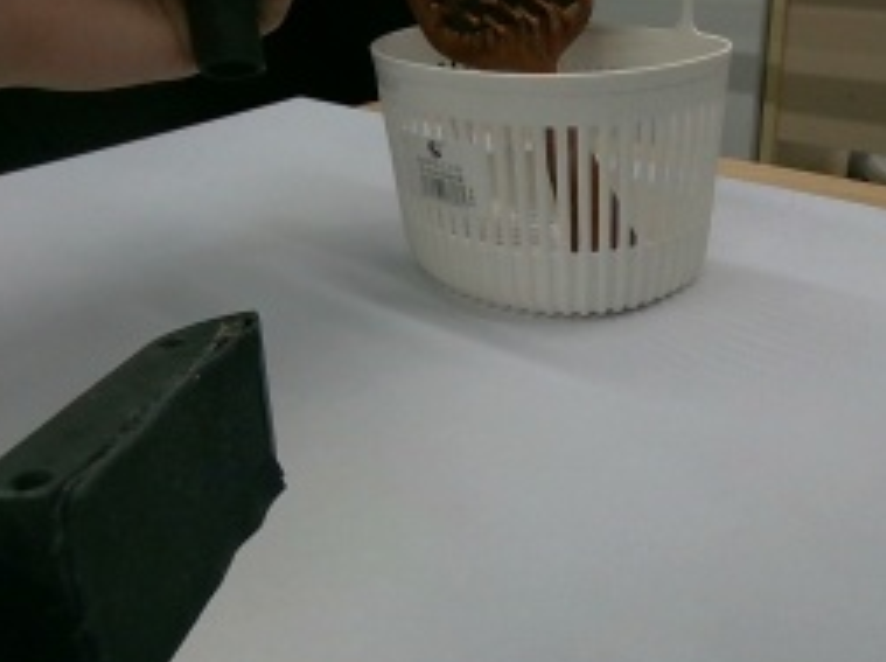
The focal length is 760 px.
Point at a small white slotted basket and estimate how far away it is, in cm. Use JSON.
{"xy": [551, 162], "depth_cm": 28.4}
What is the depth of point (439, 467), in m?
0.237
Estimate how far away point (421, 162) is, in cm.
30.9
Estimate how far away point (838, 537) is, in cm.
20.5
